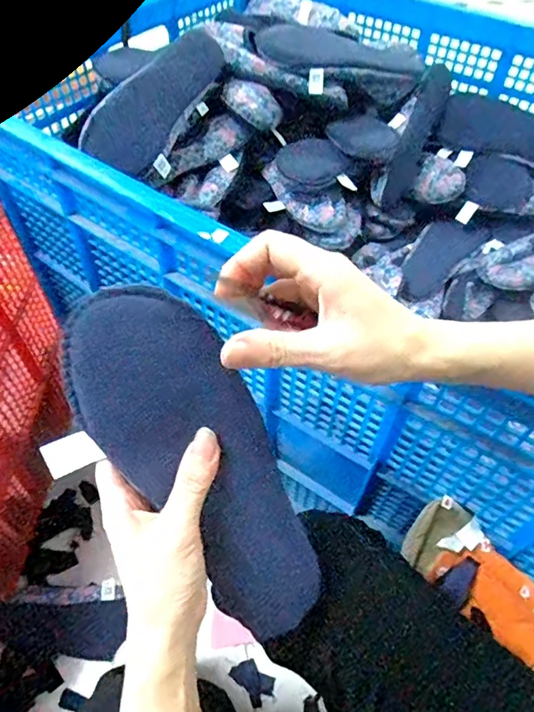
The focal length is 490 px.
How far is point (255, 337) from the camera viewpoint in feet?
0.829

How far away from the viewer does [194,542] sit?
11.30 inches

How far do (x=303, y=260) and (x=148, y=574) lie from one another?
19.7cm

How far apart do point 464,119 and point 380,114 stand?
0.176 metres

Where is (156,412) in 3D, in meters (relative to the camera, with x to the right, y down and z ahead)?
(-0.066, 0.034, 0.295)

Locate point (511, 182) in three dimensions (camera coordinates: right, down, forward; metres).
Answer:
(0.426, -0.303, 0.859)

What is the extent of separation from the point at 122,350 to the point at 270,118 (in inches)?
25.13

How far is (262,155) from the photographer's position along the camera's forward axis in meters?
0.813

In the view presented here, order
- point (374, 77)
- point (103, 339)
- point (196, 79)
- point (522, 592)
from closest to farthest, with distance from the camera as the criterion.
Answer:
point (103, 339) → point (522, 592) → point (196, 79) → point (374, 77)

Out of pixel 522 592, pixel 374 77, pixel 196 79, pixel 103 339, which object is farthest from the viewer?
pixel 374 77

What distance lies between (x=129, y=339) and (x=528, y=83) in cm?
90.4

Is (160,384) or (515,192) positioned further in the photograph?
(515,192)

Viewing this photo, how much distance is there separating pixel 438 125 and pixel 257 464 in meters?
0.869

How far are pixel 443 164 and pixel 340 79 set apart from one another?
0.241m

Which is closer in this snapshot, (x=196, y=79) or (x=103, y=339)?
(x=103, y=339)

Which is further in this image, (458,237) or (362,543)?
(458,237)

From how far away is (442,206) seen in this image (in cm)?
87.9

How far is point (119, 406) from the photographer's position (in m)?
0.286

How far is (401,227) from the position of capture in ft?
2.869

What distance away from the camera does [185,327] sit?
0.288 meters

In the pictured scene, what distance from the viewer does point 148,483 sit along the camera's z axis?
30.1cm

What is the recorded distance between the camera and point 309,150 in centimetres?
82.8

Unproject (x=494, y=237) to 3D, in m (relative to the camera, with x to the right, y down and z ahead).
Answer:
(0.412, -0.214, 0.892)
